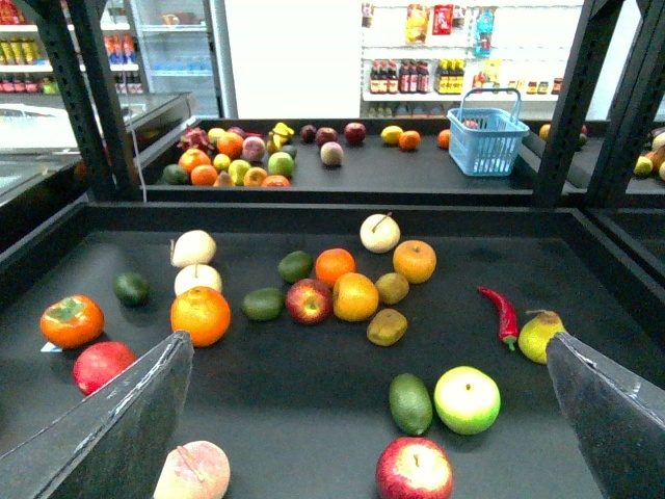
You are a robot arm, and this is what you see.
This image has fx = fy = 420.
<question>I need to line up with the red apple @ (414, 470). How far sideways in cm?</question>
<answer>right by 8.3 centimetres</answer>
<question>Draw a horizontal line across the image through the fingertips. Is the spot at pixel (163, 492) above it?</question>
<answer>no</answer>
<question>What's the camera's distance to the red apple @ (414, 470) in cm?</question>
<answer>46.3 centimetres</answer>
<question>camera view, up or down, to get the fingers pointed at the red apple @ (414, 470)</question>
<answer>down</answer>
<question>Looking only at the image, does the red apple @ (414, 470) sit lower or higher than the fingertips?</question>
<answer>lower</answer>
